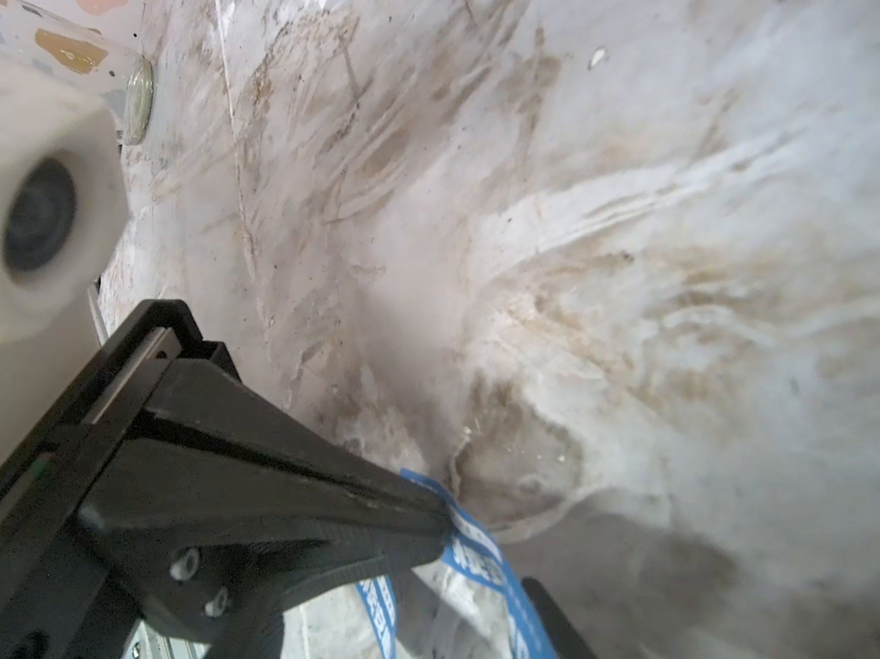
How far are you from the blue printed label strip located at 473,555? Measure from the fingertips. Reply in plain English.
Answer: Around 2.9 centimeters, I'd say.
